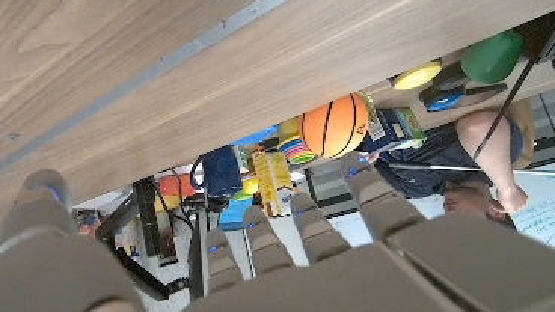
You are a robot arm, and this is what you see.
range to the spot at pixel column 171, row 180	85.7 cm
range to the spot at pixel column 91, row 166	47.6 cm
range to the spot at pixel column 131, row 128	40.3 cm
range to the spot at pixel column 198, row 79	34.7 cm
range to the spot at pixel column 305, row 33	33.5 cm
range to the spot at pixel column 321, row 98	49.9 cm
